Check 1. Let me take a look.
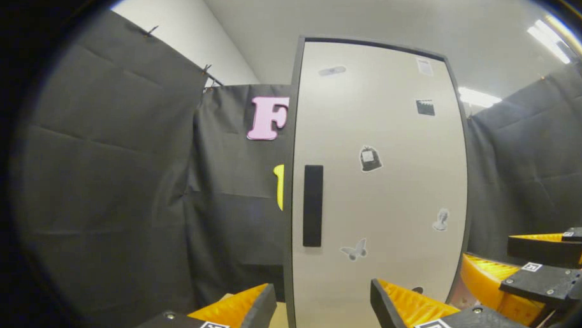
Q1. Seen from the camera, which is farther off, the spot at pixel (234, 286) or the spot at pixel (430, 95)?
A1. The spot at pixel (234, 286).

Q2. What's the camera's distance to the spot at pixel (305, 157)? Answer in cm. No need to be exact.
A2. 37 cm.

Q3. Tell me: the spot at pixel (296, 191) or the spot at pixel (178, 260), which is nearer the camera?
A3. The spot at pixel (296, 191).

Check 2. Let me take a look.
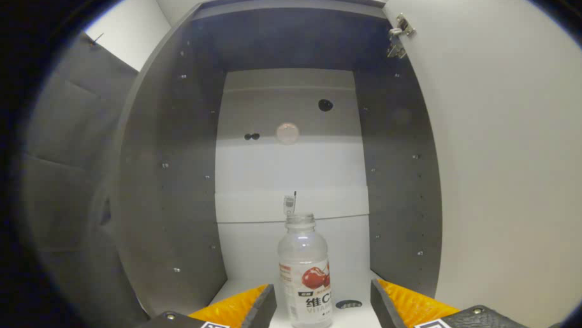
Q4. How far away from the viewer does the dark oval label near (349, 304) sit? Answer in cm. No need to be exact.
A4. 28 cm.

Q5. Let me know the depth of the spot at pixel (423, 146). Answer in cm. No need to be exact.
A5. 24 cm.

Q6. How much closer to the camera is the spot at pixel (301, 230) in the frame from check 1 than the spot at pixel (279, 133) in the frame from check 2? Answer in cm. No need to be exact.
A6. 15 cm.

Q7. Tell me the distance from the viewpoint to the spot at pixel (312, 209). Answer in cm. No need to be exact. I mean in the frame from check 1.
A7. 36 cm.

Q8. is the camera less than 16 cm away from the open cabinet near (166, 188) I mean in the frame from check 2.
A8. No.

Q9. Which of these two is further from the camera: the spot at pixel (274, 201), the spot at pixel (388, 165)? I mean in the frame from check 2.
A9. The spot at pixel (274, 201).

